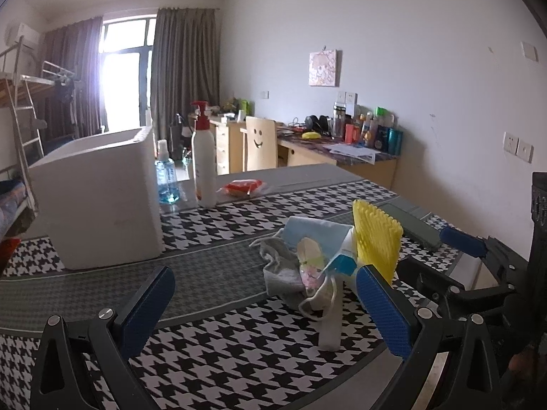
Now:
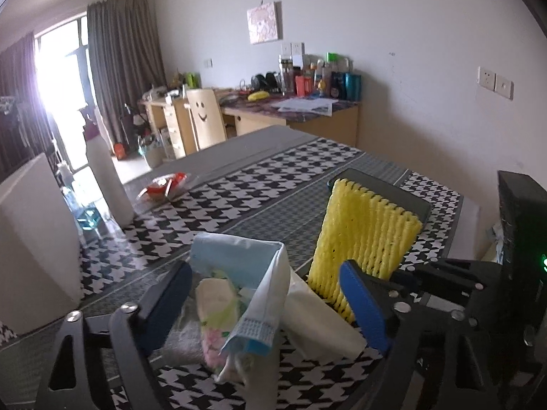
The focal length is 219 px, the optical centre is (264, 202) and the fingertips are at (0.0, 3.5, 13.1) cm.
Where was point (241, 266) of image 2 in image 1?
[322, 239]
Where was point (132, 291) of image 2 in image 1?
[221, 252]
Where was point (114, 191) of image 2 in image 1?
[210, 178]
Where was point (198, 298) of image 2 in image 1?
[300, 248]
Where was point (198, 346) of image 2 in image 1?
[296, 279]
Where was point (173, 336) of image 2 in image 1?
[273, 275]
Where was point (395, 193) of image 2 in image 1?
[420, 224]
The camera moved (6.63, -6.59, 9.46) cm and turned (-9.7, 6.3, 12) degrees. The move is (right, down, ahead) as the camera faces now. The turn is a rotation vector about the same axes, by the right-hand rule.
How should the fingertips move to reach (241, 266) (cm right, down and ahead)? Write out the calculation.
Same point in image 1: (322, 239)
Lens distortion: small
Without the rotation = (322, 239) rotated by (9.7, -6.3, -12) degrees = (299, 191)
Shift in y = 191 - 266 = -75 px
Pixels from centre = 191 - 202 = -11 px
Depth = (focal length × move down - pixels from centre × move ahead) / shift = (219 × (-6.59) - (-11) × 9.46) / (-75) = (-1443.21 - (-104.06)) / (-75) = -1339.15 / (-75) = 17.9 cm
Right of the camera = (x - centre x) × depth / focal length = (241 - 264) × 17.9 / 219 = -1.9 cm
Down from the camera = (y - centre y) × depth / focal length = (266 - 202) × 17.9 / 219 = 5.2 cm
Offset = (right, down, depth) - fingertips = (-1.9, 5.2, 17.9) - (0.0, 3.5, 13.1) = (-1.9, 1.7, 4.8) cm
Would the fingertips close on that exact spot? no
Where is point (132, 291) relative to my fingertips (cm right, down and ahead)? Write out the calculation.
Same point in image 1: (221, 252)
Lens distortion: too large to triangulate
Estimated depth ≈ 19.8 cm
Right of the camera ≈ -14.8 cm
Down from the camera ≈ 10.0 cm
Offset = (right, down, depth) - fingertips = (-14.8, 10.0, 19.8) - (0.0, 3.5, 13.1) = (-14.8, 6.5, 6.7) cm
Would the fingertips close on that exact spot? no
